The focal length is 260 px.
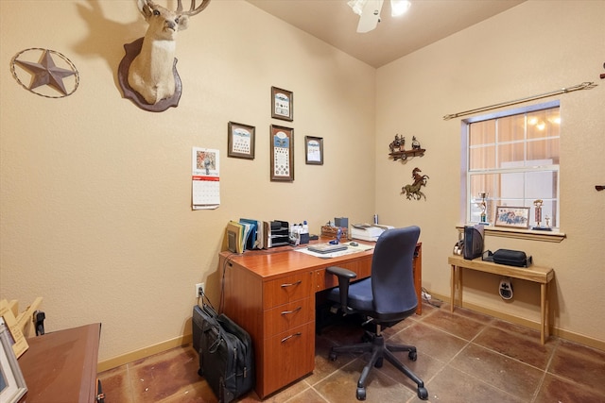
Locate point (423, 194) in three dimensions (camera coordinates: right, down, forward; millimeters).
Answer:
(1437, -79, 3098)

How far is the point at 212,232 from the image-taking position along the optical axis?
2.17m

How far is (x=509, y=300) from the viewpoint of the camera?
248 centimetres

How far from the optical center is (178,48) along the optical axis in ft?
6.52

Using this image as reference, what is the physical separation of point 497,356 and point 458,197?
1492 mm

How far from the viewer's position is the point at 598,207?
204cm

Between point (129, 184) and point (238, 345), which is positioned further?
point (129, 184)

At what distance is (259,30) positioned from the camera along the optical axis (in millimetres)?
2408

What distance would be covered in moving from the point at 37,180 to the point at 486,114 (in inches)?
145

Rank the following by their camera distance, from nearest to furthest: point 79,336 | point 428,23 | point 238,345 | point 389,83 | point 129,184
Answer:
point 79,336 < point 238,345 < point 129,184 < point 428,23 < point 389,83

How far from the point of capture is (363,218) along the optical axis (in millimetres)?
3406

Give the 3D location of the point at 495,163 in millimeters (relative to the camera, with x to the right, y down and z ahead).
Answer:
(2034, -398, 2734)

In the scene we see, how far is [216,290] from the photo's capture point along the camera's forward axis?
7.16 feet

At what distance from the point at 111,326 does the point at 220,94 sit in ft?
6.25

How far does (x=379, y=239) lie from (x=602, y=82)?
225 centimetres

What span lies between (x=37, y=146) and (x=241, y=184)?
4.28 feet

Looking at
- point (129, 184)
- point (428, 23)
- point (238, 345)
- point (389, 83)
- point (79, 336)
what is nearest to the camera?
point (79, 336)

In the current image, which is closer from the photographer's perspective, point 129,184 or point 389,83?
point 129,184

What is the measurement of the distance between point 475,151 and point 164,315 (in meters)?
3.42

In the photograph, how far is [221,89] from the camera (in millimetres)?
2203

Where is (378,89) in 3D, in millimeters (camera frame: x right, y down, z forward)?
(1034, -1529, 3531)

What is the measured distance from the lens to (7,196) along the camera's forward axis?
1.48 meters

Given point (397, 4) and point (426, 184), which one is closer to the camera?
point (397, 4)
